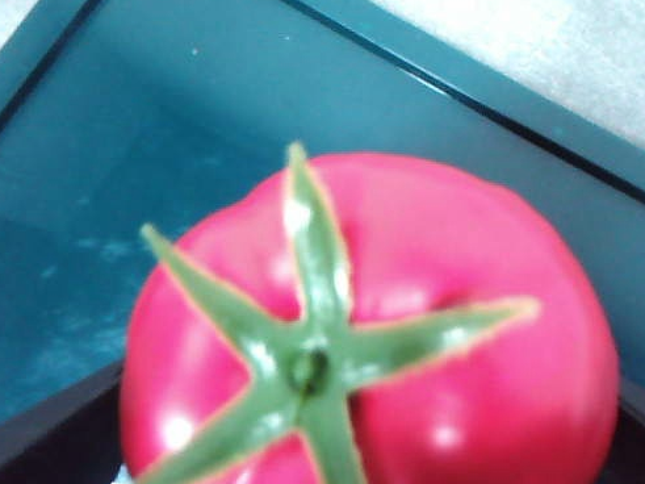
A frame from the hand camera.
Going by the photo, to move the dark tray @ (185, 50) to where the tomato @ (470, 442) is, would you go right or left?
right
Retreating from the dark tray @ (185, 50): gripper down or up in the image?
down
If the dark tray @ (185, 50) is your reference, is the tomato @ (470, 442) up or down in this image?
down
